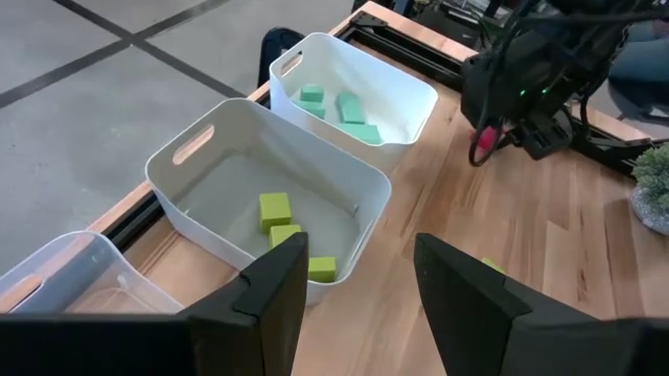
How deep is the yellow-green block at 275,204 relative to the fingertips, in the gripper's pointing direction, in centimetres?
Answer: 22.7 centimetres or so.
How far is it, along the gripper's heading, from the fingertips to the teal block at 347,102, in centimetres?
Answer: 41.7 centimetres or so.
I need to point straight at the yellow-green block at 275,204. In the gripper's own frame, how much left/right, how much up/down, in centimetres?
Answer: Move the gripper 7.4 centimetres to the left and 7.7 centimetres down.
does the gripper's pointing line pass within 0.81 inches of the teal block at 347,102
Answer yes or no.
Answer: yes
